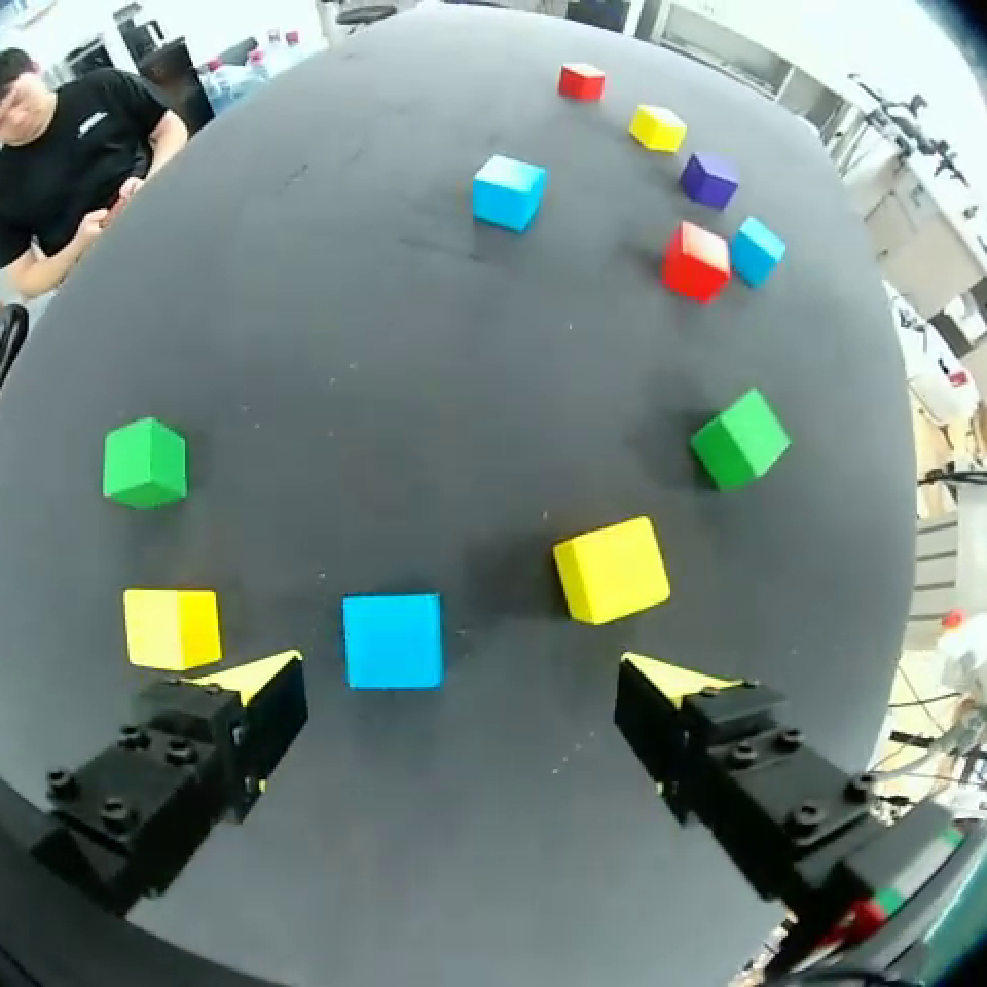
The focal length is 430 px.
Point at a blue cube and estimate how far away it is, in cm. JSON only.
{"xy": [391, 632], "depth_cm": 13.4}
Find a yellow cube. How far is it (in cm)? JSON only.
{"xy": [611, 566], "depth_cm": 13.8}
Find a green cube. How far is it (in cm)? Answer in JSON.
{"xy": [144, 473], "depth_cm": 14.4}
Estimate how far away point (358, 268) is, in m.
0.198
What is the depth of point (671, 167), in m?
0.229
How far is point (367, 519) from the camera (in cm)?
17.1
